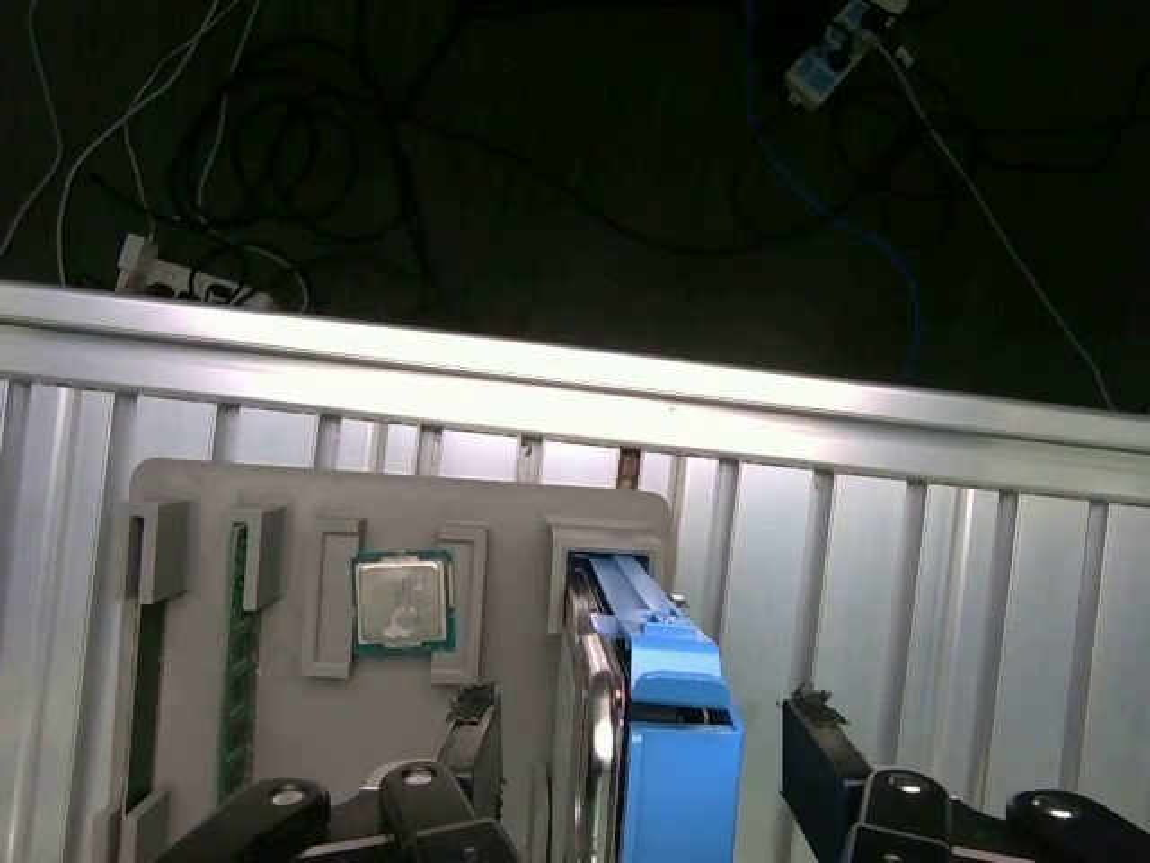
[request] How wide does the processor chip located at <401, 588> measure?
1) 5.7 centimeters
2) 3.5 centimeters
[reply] 2
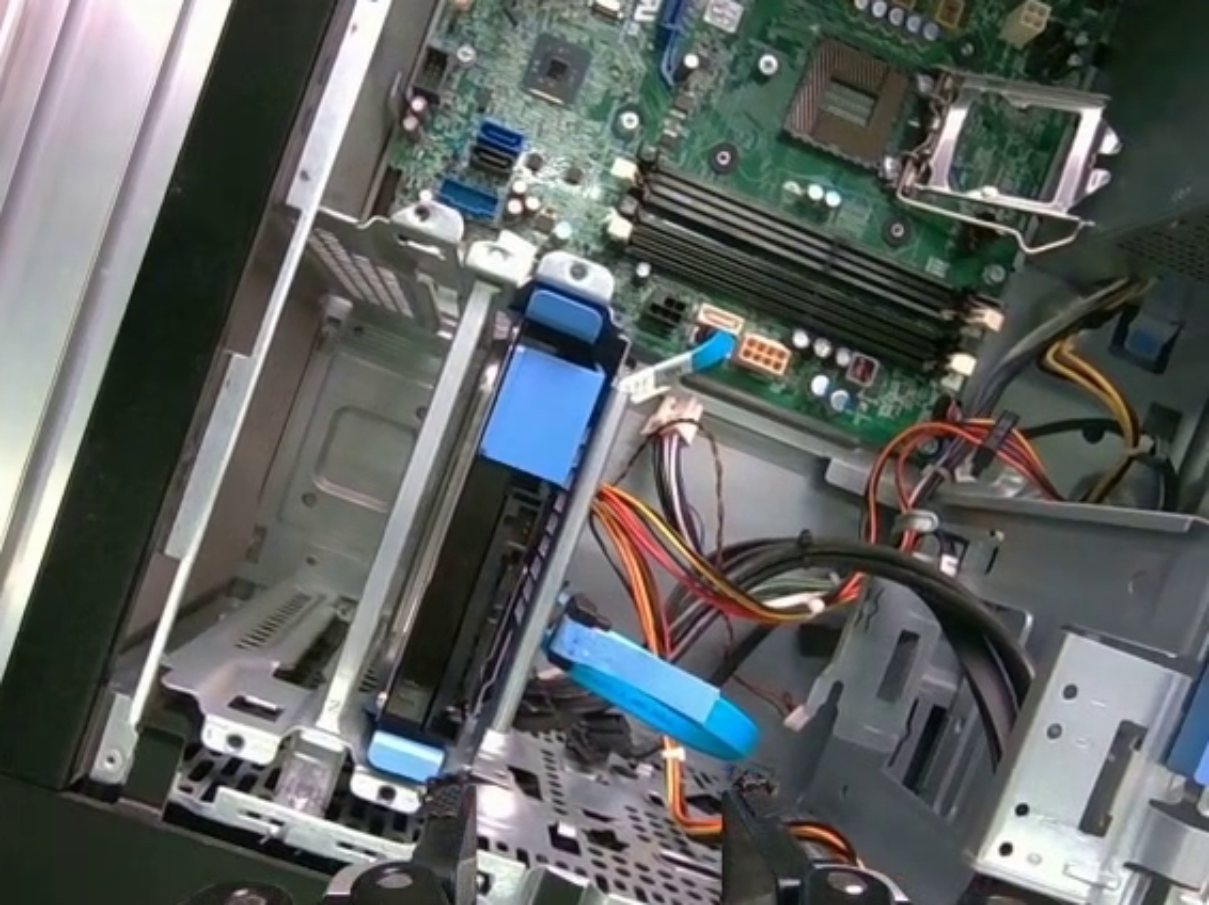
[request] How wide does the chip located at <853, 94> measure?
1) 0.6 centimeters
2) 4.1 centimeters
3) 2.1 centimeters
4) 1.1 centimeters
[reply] 2
